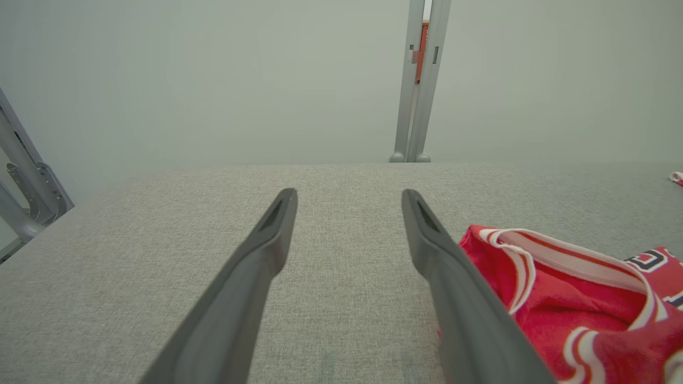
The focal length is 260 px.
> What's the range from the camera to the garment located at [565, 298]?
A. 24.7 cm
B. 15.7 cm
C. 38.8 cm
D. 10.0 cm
B
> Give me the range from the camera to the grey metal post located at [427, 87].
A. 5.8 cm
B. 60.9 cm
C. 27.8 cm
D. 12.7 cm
B
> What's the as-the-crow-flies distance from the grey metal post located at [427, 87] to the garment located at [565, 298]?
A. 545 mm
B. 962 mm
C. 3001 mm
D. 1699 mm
A
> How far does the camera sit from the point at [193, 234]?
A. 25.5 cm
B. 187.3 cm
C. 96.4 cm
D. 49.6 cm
A
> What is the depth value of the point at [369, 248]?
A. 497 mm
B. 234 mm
B
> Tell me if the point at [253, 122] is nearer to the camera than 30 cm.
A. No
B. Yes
A
